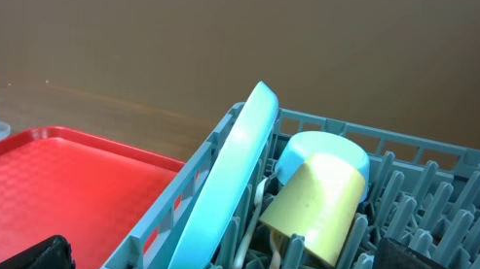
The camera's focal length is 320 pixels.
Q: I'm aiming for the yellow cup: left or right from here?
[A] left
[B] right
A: B
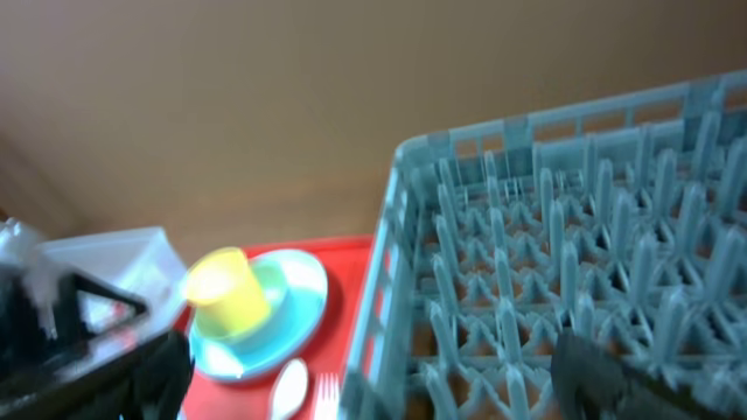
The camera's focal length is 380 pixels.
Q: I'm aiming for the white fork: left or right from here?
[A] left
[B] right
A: A
